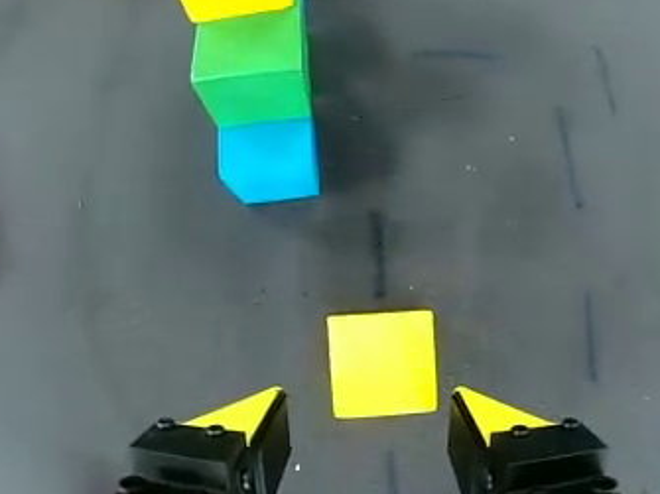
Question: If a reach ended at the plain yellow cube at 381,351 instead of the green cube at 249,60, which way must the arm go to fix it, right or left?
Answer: left

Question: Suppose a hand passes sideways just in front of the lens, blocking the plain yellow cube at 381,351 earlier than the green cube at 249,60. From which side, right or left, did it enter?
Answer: right

